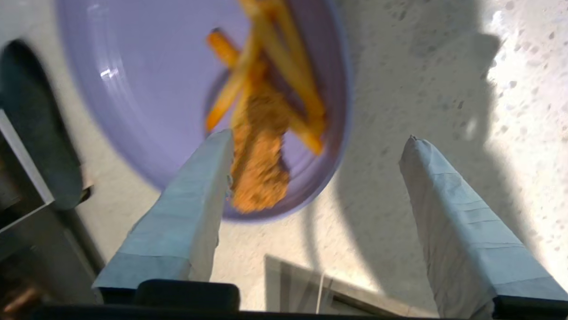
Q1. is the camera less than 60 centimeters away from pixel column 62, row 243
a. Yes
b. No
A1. a

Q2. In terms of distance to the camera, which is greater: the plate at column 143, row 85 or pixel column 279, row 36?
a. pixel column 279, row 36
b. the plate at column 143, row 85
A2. b

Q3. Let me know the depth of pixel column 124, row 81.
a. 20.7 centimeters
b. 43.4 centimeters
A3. a

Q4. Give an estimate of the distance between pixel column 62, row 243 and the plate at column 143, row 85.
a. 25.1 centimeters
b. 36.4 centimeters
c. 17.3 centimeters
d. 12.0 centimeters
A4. a

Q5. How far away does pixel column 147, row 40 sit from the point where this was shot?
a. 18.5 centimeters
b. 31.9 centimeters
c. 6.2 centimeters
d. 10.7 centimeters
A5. a

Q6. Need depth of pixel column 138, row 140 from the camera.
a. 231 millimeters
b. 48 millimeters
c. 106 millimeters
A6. a

